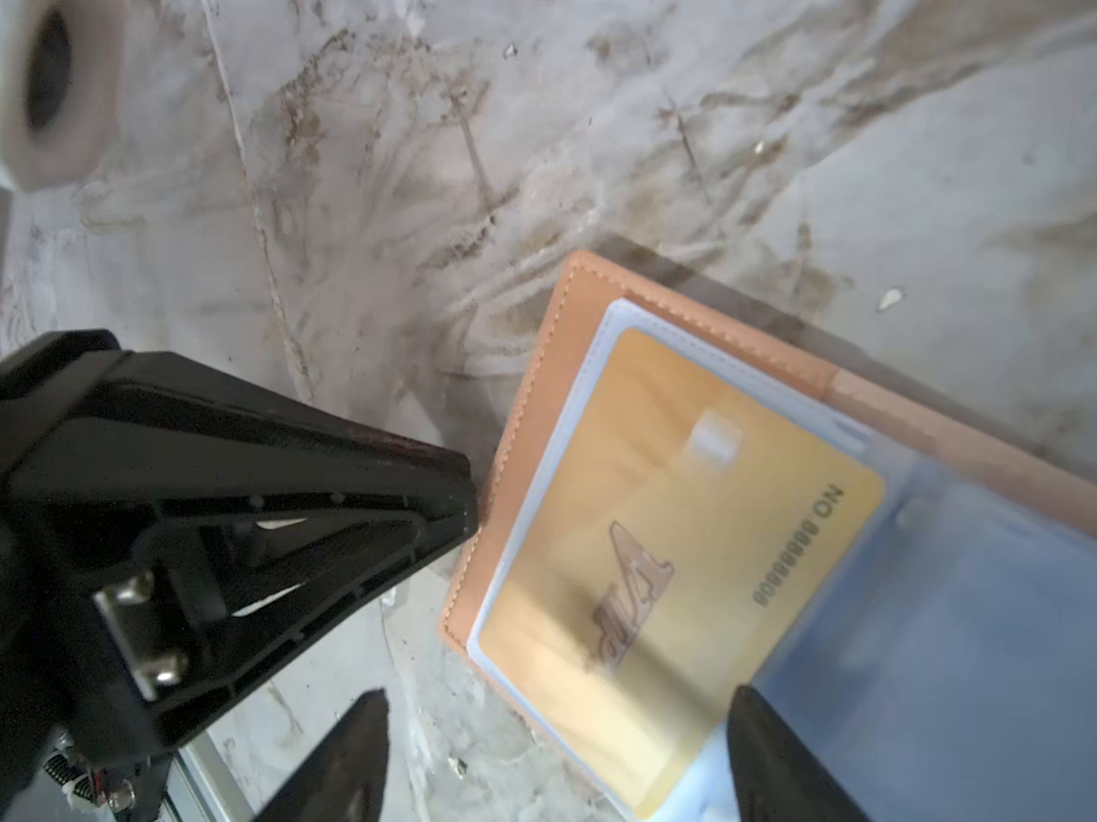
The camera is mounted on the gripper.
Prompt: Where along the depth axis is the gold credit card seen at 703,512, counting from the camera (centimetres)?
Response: The depth is 9.9 centimetres.

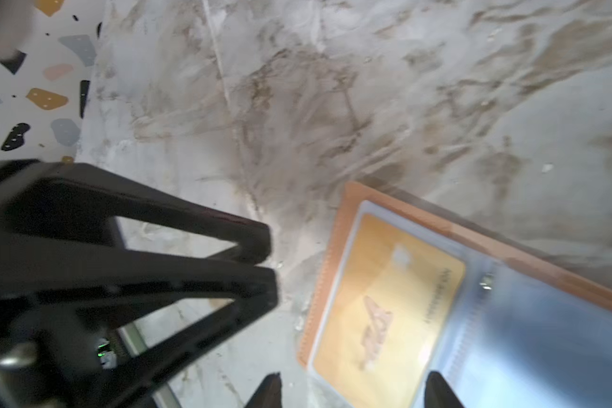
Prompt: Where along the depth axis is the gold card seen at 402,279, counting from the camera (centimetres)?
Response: The depth is 14.7 centimetres.

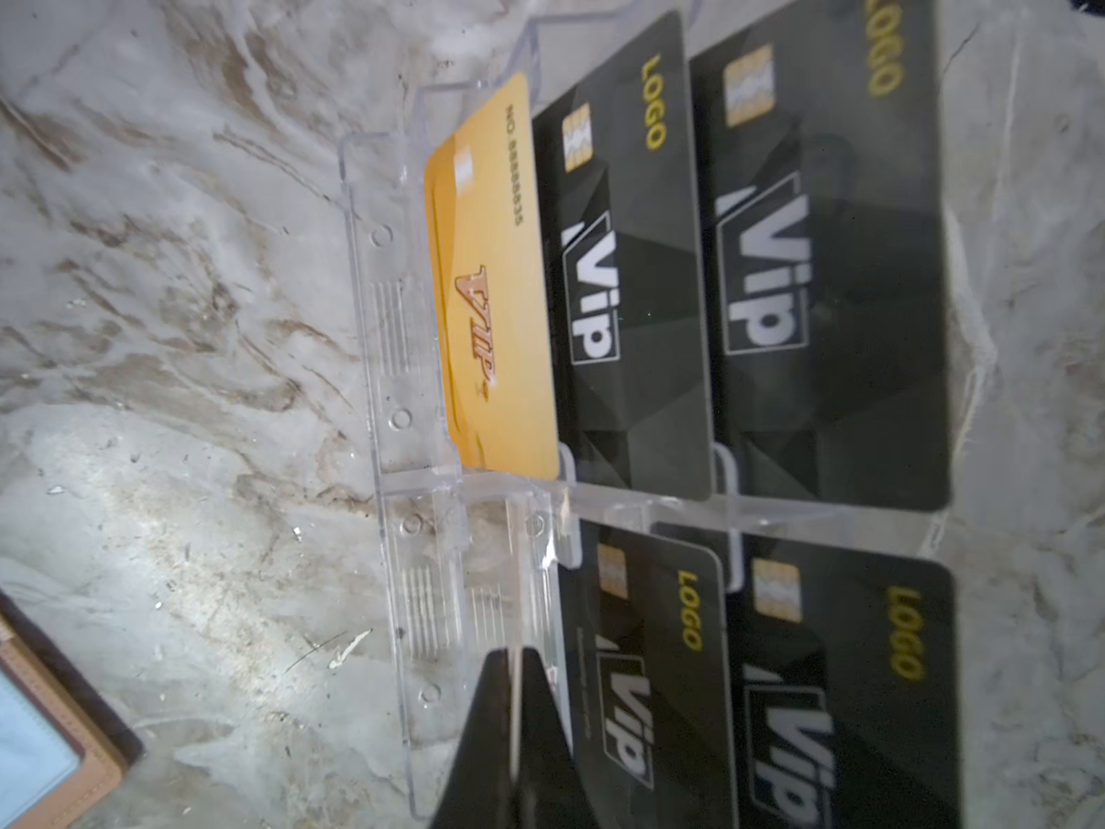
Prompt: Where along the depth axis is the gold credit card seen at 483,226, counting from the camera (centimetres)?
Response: The depth is 12.7 centimetres.

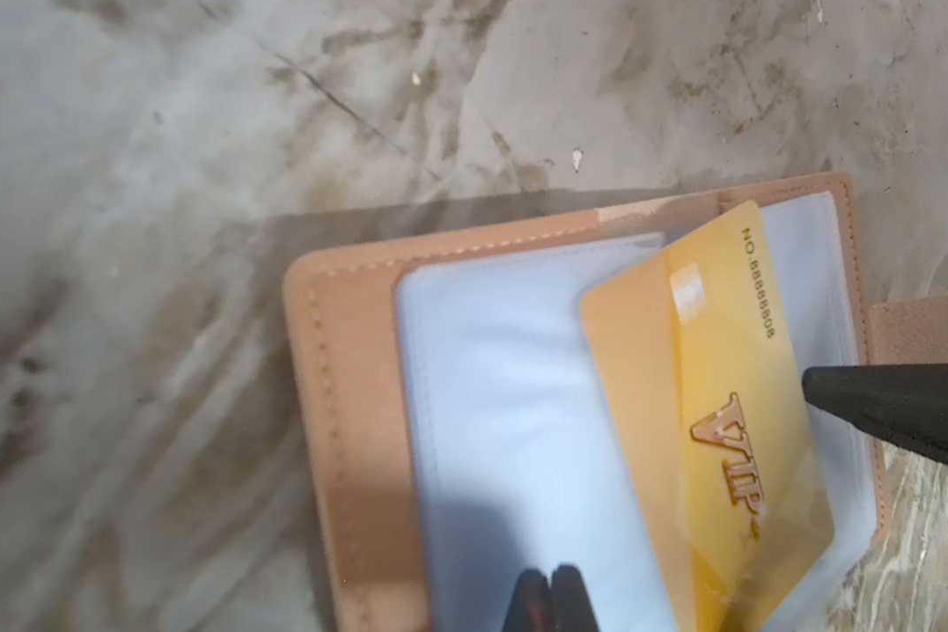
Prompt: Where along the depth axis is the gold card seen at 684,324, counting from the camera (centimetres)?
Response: The depth is 12.3 centimetres.

